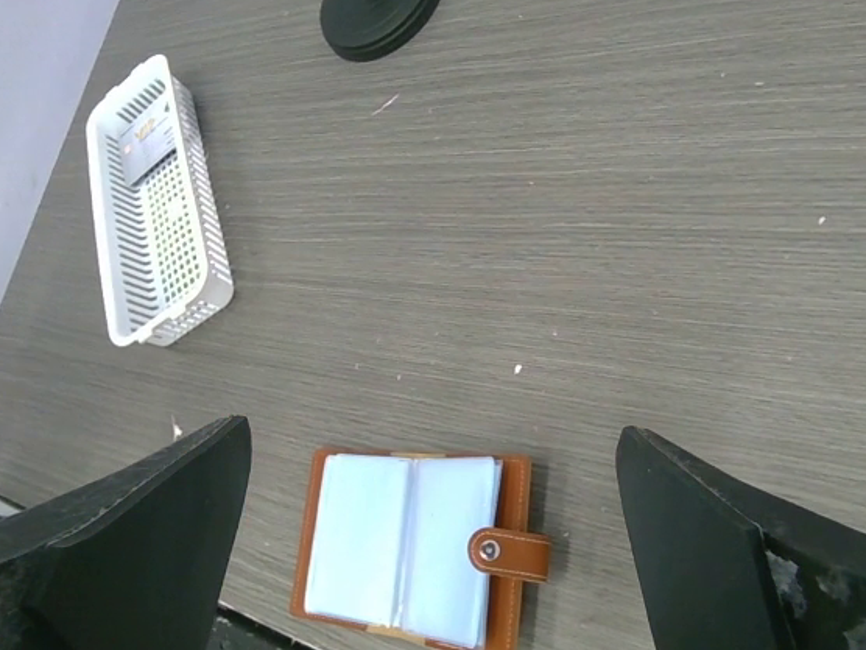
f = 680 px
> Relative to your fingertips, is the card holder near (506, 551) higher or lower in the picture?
lower
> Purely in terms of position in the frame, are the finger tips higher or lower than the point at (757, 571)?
higher
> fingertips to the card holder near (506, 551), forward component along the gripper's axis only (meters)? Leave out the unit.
0.053
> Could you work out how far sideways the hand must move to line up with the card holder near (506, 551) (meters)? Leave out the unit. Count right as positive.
0.035
